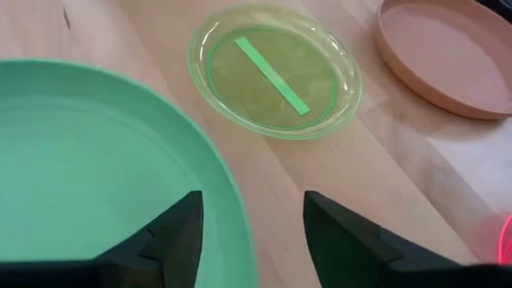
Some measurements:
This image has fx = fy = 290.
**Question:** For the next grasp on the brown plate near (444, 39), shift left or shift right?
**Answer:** Right

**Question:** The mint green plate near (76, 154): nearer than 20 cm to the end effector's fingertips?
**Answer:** Yes

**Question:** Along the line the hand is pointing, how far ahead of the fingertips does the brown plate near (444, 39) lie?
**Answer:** Roughly 26.8 cm

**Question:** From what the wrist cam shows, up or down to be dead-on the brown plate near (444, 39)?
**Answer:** Up

